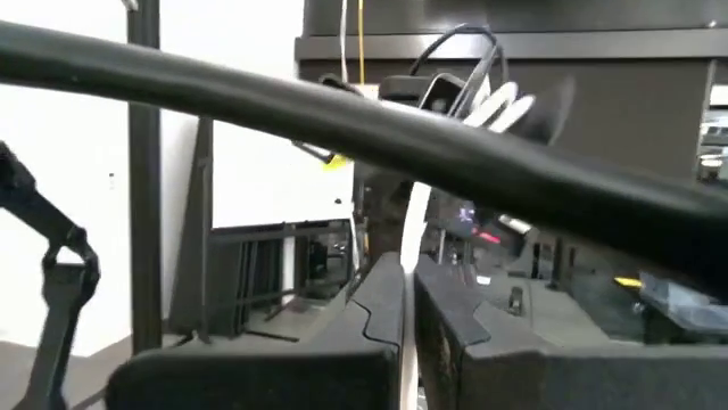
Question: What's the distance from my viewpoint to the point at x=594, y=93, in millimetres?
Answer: Approx. 2873 millimetres.

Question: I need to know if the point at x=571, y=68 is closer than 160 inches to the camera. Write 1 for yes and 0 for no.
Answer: 1

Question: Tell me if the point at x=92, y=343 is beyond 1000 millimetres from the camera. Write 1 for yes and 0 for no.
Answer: 1

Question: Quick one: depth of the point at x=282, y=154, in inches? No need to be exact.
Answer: Approx. 113 inches.

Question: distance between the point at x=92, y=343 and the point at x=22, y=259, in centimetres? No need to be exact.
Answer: Approx. 71 centimetres.

